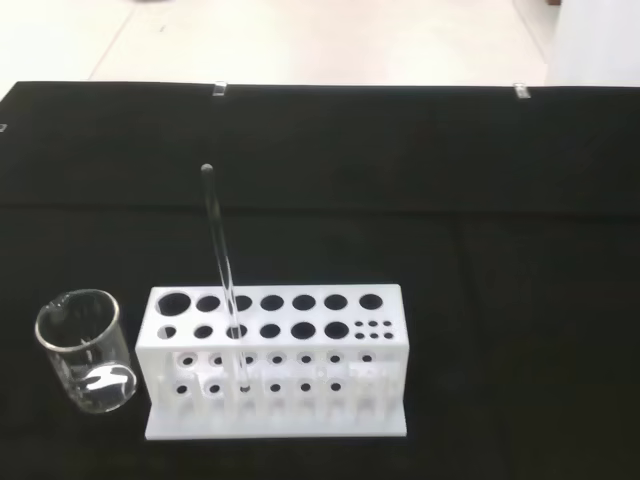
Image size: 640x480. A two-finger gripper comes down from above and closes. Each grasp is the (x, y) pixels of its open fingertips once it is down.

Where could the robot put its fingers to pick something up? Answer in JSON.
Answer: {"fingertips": [[32, 360], [136, 319]]}

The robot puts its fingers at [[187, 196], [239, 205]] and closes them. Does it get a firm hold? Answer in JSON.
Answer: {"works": true}

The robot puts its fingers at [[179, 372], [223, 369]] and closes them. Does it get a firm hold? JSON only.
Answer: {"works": false, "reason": "too_narrow"}

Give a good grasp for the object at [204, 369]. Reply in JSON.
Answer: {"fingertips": [[198, 210], [227, 205]]}

